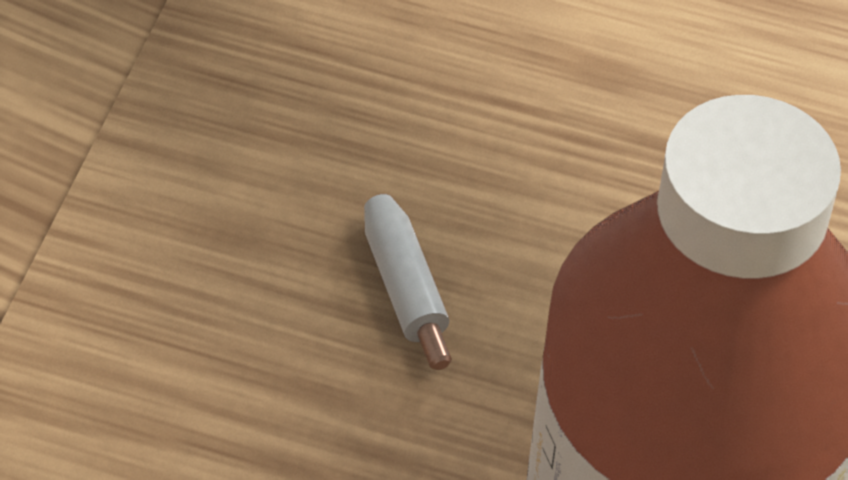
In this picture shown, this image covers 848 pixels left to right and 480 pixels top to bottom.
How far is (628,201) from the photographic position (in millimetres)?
648

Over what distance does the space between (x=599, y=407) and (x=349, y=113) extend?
201 millimetres

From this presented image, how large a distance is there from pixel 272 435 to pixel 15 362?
6.3cm

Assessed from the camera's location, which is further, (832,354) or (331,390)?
(331,390)

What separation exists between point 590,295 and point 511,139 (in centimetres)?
18.2

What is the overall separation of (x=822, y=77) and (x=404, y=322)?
0.136m

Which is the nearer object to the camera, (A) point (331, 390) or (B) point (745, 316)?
(B) point (745, 316)

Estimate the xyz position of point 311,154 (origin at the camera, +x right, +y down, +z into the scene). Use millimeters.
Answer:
(-28, -21, 653)

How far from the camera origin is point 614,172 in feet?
2.143

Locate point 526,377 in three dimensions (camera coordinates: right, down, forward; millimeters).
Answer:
(24, 32, 616)

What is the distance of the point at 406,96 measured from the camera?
2.182 feet

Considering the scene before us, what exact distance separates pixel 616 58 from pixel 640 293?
215 mm

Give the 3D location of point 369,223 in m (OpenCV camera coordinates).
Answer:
(-0.013, -0.004, 0.630)

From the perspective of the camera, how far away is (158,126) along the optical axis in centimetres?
65.7

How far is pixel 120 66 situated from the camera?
67.0 centimetres

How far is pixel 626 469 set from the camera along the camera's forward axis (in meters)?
0.482

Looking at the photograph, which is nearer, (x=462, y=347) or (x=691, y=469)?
(x=691, y=469)

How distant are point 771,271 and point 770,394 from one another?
0.027 meters

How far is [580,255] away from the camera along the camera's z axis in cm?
49.1

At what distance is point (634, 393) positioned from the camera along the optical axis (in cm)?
47.2

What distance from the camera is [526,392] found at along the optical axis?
614 millimetres
